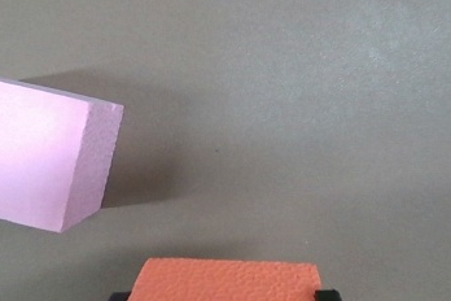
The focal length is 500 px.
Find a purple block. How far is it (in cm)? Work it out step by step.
Location: (23, 152)
Edge pixels: (8, 219), (38, 87)
Size in the image = √((38 - 8)² + (219 - 87)²) = 135 px
True size ≈ 5.9 cm
Distance = focal length × true size / size in the image = 500 × 5.9 / 135 = 21.9 cm
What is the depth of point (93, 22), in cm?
27.4
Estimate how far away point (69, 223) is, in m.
0.227
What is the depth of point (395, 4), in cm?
27.5
